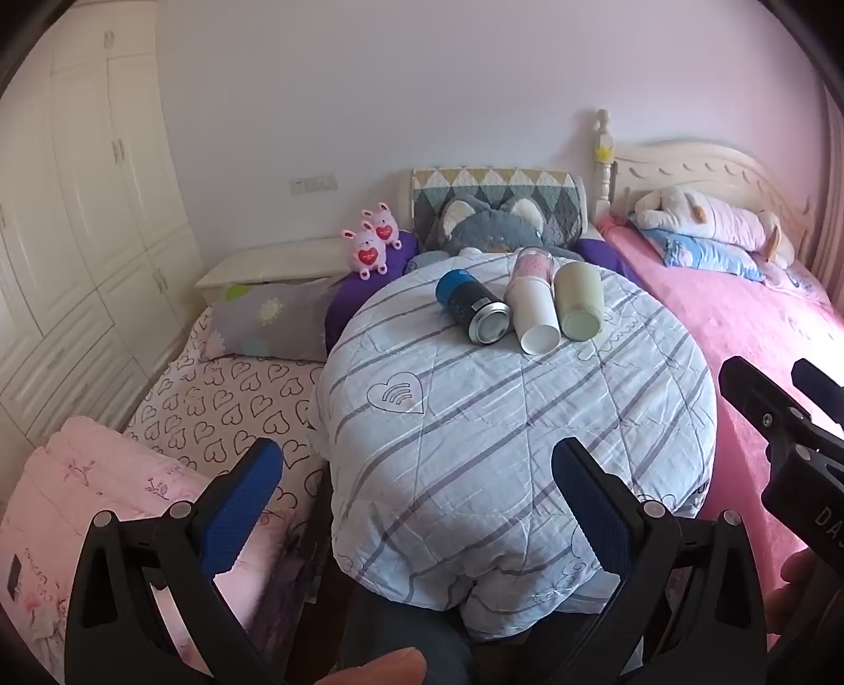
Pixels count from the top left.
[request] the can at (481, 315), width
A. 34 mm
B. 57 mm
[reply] B.
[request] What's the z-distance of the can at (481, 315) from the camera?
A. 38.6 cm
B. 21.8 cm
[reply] A.
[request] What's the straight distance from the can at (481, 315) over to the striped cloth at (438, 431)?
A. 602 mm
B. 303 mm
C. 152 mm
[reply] C.
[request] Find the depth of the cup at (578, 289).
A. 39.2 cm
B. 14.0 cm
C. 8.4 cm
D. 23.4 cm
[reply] A.
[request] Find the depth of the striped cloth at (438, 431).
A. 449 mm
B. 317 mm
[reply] B.
